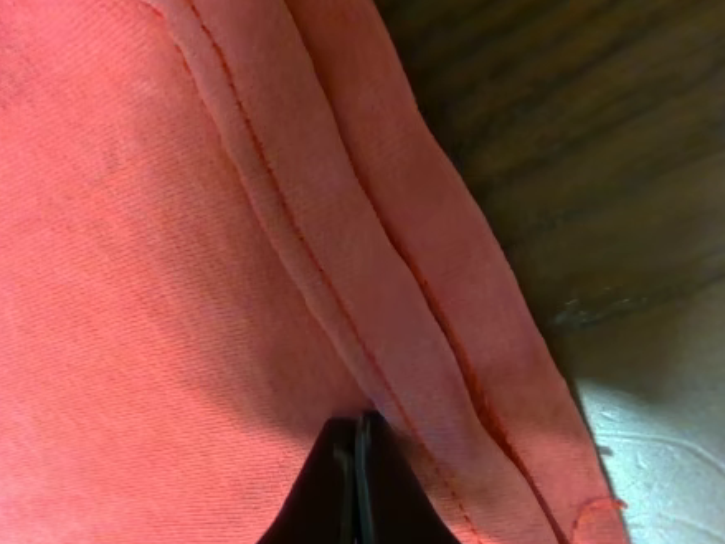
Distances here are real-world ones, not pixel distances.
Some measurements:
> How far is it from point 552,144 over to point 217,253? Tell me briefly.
The Euclidean distance from point 552,144 to point 217,253 measures 2.2 in.
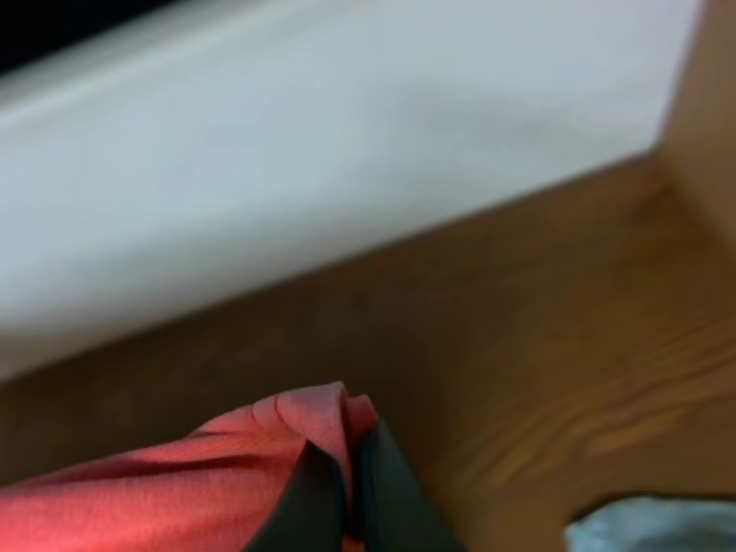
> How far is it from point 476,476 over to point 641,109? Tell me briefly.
The Euclidean distance from point 476,476 to point 641,109 measures 19.4 in.
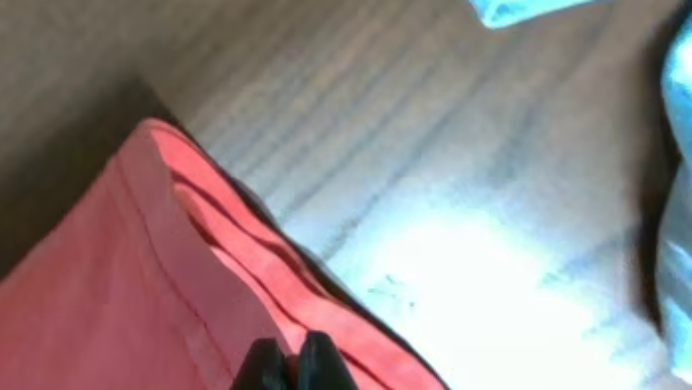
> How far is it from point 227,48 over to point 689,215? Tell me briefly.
The Euclidean distance from point 227,48 to point 689,215 measures 5.1 in.
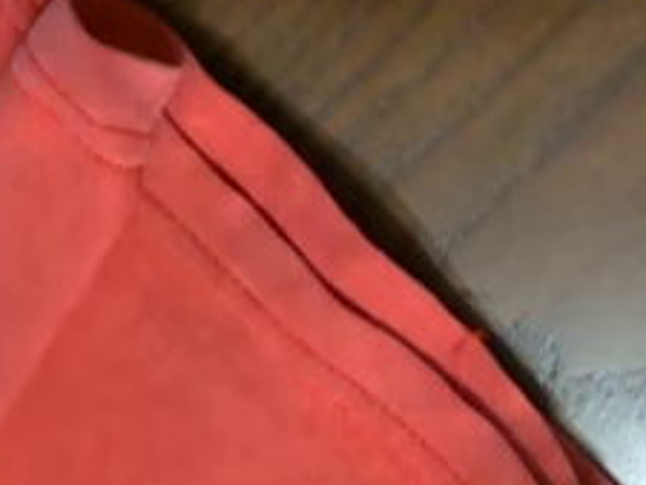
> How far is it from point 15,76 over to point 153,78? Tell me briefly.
The Euclidean distance from point 15,76 to point 153,78 measures 1.1 in.
